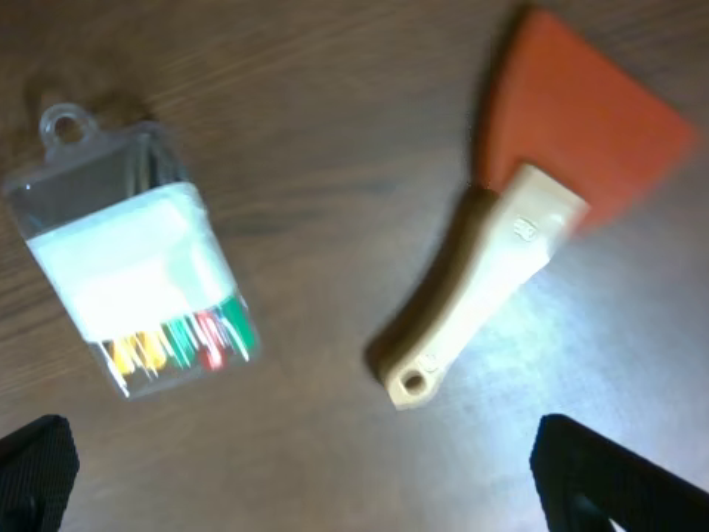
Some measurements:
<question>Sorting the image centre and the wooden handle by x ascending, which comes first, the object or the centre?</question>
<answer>The centre.</answer>
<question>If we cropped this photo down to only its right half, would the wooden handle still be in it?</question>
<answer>Yes.</answer>
